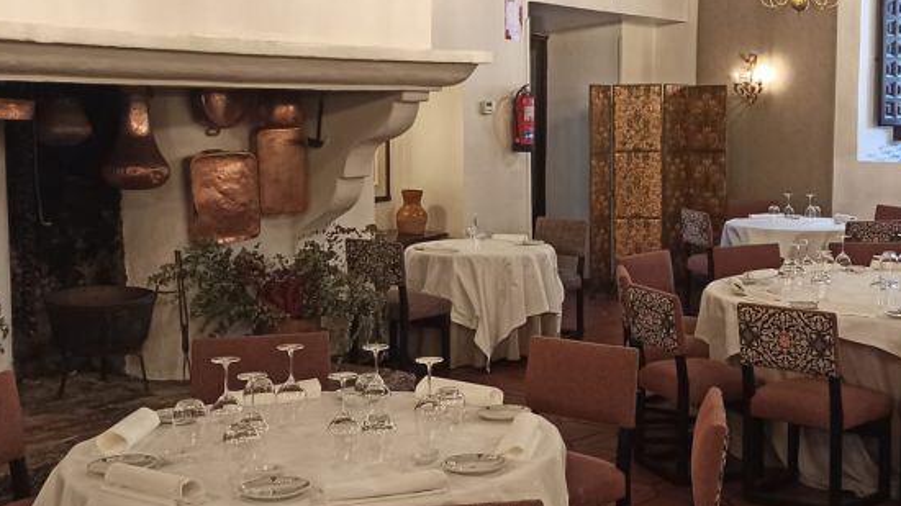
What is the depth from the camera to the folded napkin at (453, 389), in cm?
408.2
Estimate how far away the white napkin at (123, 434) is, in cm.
356.4
